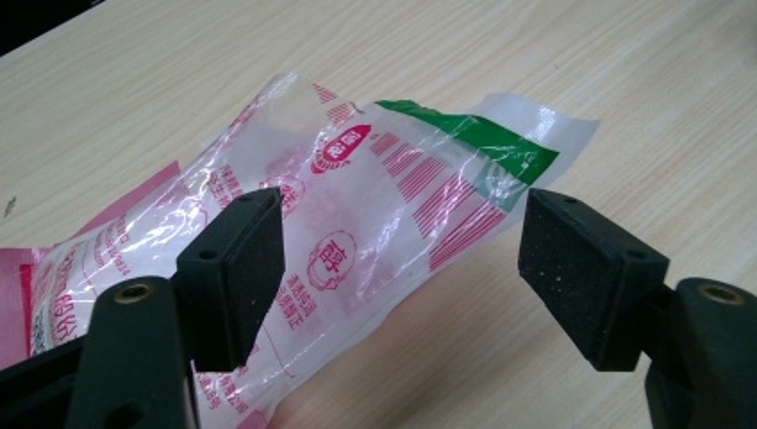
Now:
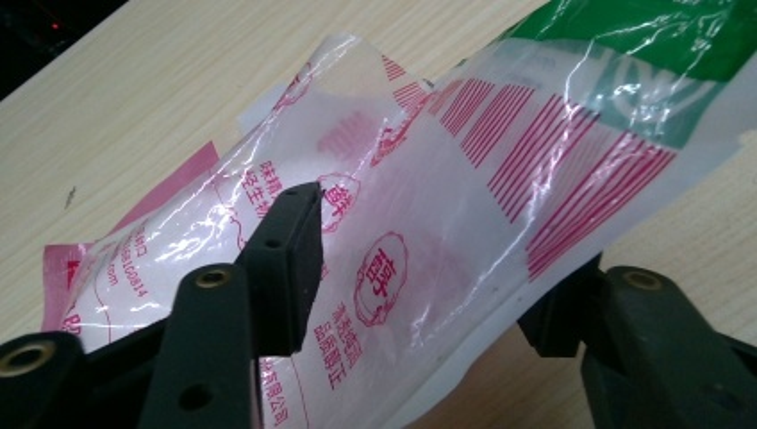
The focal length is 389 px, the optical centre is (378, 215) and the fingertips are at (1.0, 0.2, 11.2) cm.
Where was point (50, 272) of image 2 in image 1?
[4, 273]
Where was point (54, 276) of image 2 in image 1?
[7, 277]
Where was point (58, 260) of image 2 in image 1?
[11, 262]
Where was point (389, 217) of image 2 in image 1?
[339, 219]
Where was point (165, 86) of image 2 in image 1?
[115, 107]
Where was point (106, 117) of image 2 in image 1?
[49, 130]
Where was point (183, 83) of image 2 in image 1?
[135, 106]
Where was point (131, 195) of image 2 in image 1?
[82, 206]
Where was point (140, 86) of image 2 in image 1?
[87, 105]
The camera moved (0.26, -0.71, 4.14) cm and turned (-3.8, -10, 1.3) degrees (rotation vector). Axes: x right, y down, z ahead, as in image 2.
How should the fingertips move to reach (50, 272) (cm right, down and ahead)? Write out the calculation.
In image 1: (4, 273)
Lens distortion: small
With the camera's turn undone = (4, 273) rotated by (3.8, 10, -1.3) degrees = (120, 248)
Shift in x = 120 - 50 = 70 px
Pixels from centre = 120 - 378 = -258 px
Depth = (focal length · move right - pixels from centre · move ahead) / shift = (389 · 0.26 - (-258) · 4.14) / 70 = (101.14 - (-1068.12)) / 70 = 1169.26 / 70 = 16.7 cm
Right of the camera = (x - centre x) · depth / focal length = (50 - 378) · 16.7 / 389 = -14.1 cm
Down from the camera = (y - centre y) · depth / focal length = (272 - 215) · 16.7 / 389 = 2.4 cm
From the fingertips = (right, down, depth) - fingertips = (-14.1, 2.4, 16.7) - (1.0, 0.2, 11.2) = (-15.1, 2.2, 5.5) cm
Is that point where the fingertips would close? no
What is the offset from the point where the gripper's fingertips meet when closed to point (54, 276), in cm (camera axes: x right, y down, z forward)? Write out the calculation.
In image 1: (7, 277)
Lens distortion: small
With the camera's turn undone = (7, 277) rotated by (3.8, 10, -1.3) degrees = (122, 251)
Shift in x = 122 - 54 = 68 px
Pixels from centre = 122 - 378 = -256 px
Depth = (focal length · move right - pixels from centre · move ahead) / shift = (389 · 0.26 - (-256) · 4.14) / 68 = (101.14 - (-1059.84)) / 68 = 1160.98 / 68 = 17.1 cm
Right of the camera ≈ -14.4 cm
Down from the camera ≈ 2.7 cm
From the fingertips = (right, down, depth) - fingertips = (-14.4, 2.7, 17.1) - (1.0, 0.2, 11.2) = (-15.4, 2.5, 5.9) cm
Is that point where the fingertips would close? no
